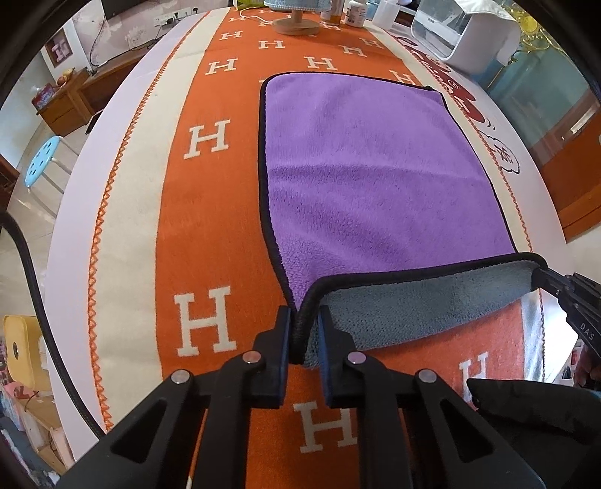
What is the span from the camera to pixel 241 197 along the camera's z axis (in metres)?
0.180

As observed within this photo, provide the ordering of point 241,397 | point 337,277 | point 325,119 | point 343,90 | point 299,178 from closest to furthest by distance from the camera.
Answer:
point 241,397, point 337,277, point 299,178, point 325,119, point 343,90

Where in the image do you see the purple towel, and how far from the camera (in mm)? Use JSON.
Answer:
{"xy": [368, 169], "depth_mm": 196}

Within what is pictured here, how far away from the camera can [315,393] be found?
14.2 centimetres

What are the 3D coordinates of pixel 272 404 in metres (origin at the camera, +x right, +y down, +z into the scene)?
(-0.009, 0.049, 0.064)

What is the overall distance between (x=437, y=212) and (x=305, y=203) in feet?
0.418

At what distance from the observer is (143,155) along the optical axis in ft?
0.615

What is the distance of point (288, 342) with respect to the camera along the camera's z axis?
0.304 ft

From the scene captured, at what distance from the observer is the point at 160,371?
0.439 ft

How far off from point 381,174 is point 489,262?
128 millimetres

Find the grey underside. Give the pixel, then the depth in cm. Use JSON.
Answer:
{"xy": [425, 301], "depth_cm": 14.4}

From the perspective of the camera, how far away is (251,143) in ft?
0.652

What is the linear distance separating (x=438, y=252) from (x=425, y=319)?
70 mm

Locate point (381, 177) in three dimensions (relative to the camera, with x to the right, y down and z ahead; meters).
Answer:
(0.074, -0.071, 0.195)

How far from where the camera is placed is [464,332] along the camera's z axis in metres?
0.163

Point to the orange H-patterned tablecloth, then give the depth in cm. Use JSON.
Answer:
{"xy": [150, 233], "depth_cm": 16.5}

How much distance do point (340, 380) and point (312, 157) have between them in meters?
0.179

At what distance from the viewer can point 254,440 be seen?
126 millimetres

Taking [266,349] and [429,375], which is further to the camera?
[266,349]
